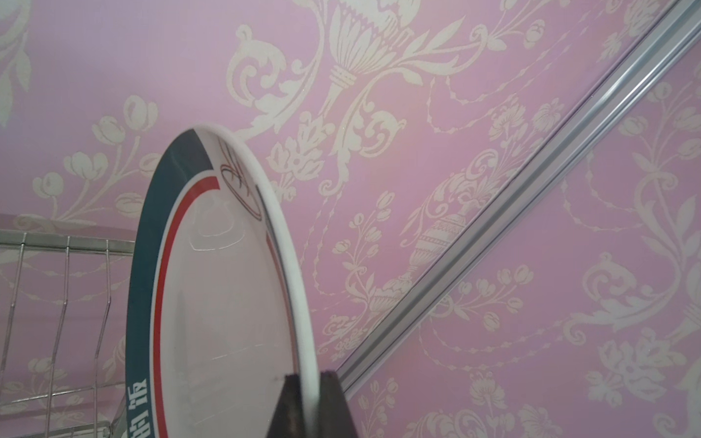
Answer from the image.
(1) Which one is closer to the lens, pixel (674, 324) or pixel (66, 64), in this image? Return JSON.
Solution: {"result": "pixel (66, 64)"}
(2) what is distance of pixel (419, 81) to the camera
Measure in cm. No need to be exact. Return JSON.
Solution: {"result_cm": 31}
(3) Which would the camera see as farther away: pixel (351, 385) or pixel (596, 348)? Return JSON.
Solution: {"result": "pixel (351, 385)"}
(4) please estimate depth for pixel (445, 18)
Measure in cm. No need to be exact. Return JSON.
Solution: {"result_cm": 28}
